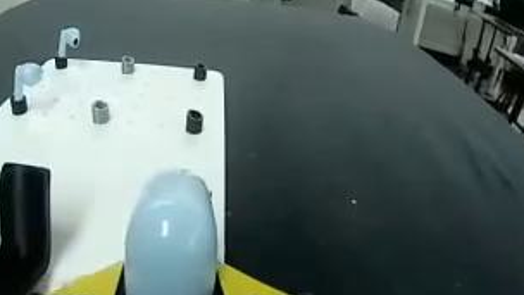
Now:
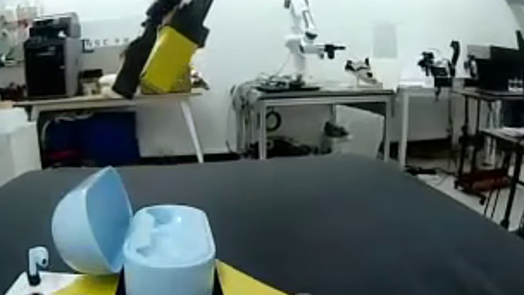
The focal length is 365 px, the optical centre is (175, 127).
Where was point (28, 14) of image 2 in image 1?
out of view
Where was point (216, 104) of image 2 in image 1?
out of view
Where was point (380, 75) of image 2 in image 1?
out of view
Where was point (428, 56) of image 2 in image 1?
out of view
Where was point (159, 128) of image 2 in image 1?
out of view
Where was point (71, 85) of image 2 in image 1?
out of view
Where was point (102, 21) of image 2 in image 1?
out of view
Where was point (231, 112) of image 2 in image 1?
out of view
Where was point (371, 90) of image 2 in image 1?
out of view
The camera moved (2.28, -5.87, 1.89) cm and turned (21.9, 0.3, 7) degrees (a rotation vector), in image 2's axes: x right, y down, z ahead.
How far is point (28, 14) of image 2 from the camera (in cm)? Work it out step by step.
Match in image 1: out of view, so can't triangulate
Estimated depth ~ 303.5 cm
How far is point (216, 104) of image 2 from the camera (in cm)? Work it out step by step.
Match in image 1: out of view, so can't triangulate
Estimated depth ~ 310.6 cm
